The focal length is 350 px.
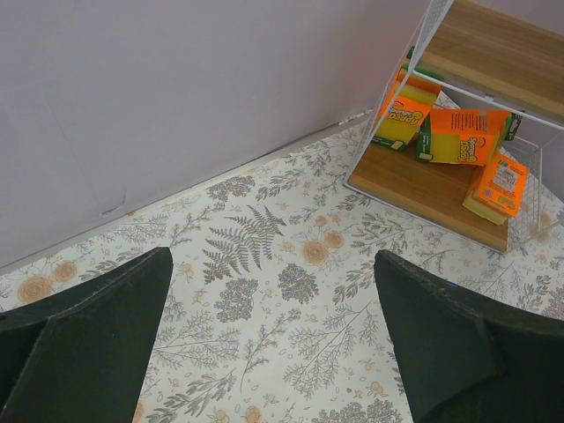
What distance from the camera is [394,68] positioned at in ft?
1.86

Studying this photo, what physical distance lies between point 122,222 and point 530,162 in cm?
69.9

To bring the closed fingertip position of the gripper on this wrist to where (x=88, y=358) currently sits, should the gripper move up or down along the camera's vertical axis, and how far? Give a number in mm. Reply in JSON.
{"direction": "down", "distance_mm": 18}

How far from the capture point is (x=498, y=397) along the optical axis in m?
0.07

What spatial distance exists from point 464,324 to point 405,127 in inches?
18.90

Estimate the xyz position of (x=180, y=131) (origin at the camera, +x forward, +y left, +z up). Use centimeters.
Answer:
(41.9, 11.5, 10.1)

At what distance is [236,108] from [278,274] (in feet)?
0.73

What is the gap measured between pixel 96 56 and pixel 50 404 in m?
0.29

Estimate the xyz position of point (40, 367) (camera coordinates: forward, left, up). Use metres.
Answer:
(0.067, 0.046, -0.030)

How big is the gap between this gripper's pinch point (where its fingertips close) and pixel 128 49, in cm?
25.6

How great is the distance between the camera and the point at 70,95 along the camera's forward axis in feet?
0.98

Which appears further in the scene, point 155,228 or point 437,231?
point 437,231

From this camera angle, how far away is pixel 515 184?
1.686 feet

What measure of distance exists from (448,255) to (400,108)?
0.23 metres

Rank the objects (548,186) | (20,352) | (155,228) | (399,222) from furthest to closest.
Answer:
(548,186) > (399,222) > (155,228) > (20,352)

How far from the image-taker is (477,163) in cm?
52.2

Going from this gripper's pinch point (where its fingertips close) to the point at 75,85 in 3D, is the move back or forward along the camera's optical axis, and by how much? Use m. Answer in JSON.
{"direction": "forward", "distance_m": 0.145}

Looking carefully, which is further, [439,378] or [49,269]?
[49,269]

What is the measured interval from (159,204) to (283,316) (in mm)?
230

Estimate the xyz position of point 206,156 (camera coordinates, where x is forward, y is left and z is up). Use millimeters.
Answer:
(479, 95, 81)

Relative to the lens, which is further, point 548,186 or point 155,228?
point 548,186

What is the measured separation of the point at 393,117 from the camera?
1.649 ft

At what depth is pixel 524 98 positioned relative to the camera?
0.35 meters

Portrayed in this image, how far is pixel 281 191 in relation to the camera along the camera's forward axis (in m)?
0.51

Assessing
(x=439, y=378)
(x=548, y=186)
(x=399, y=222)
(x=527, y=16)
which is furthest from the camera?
(x=548, y=186)

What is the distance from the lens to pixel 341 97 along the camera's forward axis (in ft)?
1.79

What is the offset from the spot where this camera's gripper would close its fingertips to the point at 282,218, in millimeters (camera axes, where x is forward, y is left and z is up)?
(341, -12, 12)
